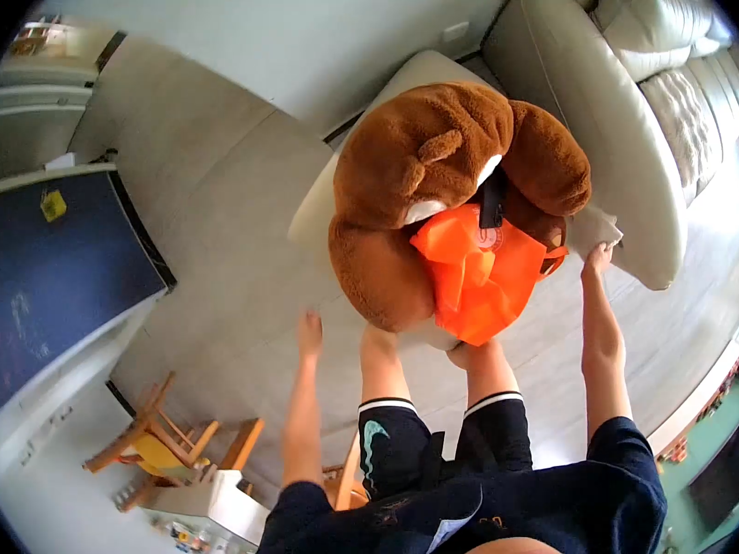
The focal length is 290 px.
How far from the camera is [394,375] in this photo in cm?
66.0

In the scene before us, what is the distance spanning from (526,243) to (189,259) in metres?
1.456

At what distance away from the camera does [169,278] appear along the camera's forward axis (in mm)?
1258

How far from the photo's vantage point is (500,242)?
2.000ft

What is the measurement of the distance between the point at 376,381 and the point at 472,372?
25.1 cm

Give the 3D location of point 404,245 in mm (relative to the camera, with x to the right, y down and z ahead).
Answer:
(68, -62, 553)

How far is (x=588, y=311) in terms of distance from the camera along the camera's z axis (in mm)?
419

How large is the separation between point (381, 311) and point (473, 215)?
276mm

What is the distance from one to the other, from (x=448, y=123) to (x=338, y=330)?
1095 mm

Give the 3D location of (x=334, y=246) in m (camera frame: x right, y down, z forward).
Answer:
(-0.064, -0.056, 0.518)

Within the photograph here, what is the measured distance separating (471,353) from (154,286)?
1.597 metres

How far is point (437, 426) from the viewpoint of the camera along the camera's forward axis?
4.576ft

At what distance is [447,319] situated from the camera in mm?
646

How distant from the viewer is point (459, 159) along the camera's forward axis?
36.7 centimetres

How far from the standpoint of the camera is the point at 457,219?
1.680ft

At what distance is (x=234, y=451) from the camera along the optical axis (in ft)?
4.302

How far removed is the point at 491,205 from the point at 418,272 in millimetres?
233

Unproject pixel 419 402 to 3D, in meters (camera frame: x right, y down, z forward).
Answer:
(0.248, 0.619, 1.293)
